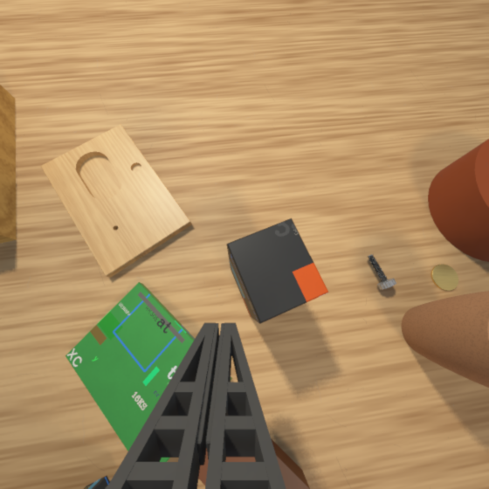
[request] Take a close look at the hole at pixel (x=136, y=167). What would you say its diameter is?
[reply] 1.0 centimetres
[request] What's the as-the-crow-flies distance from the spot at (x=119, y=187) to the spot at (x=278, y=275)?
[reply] 18.9 centimetres
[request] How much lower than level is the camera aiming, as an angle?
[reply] 75°
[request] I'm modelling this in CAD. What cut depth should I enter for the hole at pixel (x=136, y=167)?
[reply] 0.3 centimetres
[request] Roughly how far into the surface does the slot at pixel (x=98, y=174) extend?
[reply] 0.6 centimetres
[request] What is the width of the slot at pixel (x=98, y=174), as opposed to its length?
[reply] 3.1 centimetres
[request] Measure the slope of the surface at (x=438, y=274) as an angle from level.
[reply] 0°
